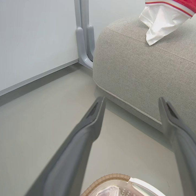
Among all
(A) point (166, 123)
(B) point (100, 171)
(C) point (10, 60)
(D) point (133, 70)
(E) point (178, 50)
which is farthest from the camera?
(C) point (10, 60)

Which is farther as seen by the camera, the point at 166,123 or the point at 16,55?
the point at 16,55

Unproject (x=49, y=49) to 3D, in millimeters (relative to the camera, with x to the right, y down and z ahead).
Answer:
(-202, -209, 612)

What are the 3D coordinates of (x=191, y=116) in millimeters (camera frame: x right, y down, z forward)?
(248, 51, 314)

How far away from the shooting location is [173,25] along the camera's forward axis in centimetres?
30.1

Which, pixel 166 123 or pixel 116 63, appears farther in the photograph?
pixel 116 63

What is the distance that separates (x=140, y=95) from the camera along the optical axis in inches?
15.82

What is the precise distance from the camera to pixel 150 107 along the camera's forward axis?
0.40 m

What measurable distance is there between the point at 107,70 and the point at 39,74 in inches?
13.35

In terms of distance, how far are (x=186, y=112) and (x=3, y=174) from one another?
545 mm

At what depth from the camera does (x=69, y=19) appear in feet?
1.96

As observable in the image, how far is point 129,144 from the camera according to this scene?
1.583ft

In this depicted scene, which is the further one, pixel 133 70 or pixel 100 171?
pixel 100 171

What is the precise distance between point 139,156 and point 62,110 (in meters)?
0.35

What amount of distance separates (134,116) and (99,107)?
50.5cm

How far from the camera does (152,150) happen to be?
0.46 meters

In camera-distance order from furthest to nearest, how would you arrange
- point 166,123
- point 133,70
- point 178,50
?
1. point 133,70
2. point 178,50
3. point 166,123

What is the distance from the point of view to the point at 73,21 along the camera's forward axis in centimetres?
62.0

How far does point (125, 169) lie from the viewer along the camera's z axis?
1.397 feet

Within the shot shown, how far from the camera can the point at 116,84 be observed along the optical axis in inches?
17.96

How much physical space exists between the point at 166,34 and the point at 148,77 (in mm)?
125

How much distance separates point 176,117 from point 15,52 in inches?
23.22

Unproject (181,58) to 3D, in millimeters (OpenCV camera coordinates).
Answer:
(206, -99, 294)
